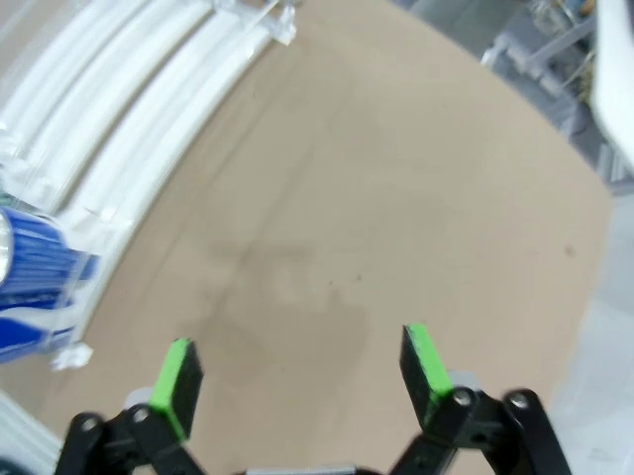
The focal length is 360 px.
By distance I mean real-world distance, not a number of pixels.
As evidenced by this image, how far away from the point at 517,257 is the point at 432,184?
0.13m

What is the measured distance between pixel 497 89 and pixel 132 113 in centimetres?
39.8

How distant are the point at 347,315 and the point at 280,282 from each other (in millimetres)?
65

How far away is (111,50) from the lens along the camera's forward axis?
28.0cm

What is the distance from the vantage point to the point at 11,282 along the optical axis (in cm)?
14.8

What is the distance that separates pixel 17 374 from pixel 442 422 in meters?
0.37

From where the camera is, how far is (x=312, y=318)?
305mm

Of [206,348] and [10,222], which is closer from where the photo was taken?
[10,222]

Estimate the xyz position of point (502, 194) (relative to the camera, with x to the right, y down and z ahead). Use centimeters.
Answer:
(20.1, -5.6, 35.3)

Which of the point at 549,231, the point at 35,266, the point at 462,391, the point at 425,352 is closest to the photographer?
the point at 462,391

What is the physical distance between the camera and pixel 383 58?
13.35 inches

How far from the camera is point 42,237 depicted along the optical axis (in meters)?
0.18

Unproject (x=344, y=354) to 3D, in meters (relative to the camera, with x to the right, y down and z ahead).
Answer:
(0.024, 0.096, 0.308)

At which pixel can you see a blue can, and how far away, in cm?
[35, 282], 17.6 cm

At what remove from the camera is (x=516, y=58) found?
144.4 centimetres

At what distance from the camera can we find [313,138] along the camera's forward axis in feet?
1.04

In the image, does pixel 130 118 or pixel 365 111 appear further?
pixel 365 111

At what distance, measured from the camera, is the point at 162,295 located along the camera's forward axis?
0.28 metres
